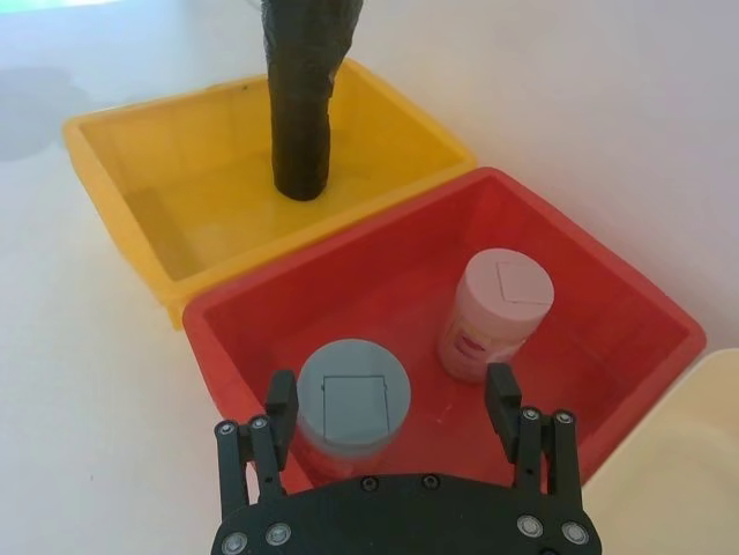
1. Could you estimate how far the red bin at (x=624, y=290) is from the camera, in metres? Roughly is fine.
0.28 m
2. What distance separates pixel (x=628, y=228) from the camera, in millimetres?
324 mm
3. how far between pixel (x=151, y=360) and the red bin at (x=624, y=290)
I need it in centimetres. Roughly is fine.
30 cm
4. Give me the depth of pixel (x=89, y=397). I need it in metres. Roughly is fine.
0.27 m
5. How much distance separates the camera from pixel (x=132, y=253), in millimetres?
253 mm
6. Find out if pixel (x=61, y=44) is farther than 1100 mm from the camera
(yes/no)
No
